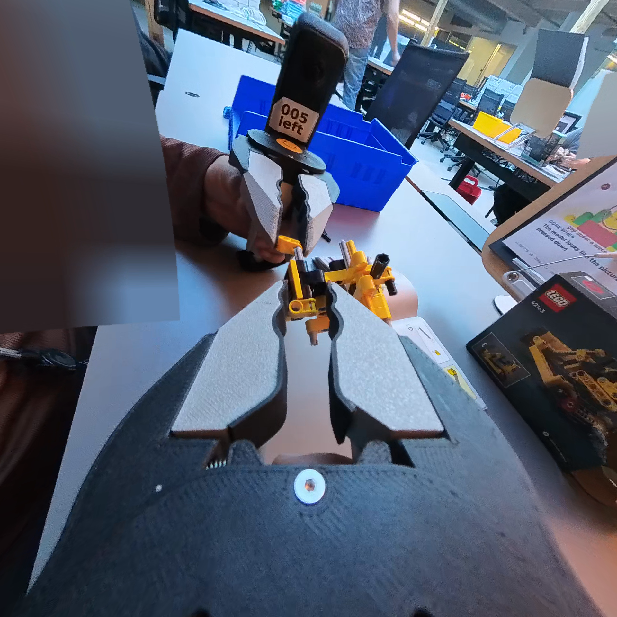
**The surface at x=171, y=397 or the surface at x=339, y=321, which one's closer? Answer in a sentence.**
Looking at the surface at x=339, y=321 and the surface at x=171, y=397, what sits nearer the lens is the surface at x=171, y=397.

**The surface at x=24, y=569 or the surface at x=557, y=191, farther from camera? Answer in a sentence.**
Given the surface at x=24, y=569 and the surface at x=557, y=191, the farther one from the lens is the surface at x=557, y=191.

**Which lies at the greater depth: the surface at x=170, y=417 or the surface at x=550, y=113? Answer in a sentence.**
Comparing how far the surface at x=170, y=417 and the surface at x=550, y=113 are from the camera, the farther is the surface at x=550, y=113.

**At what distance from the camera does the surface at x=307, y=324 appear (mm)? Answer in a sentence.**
Judging by eye, the surface at x=307, y=324 is 149 mm from the camera.

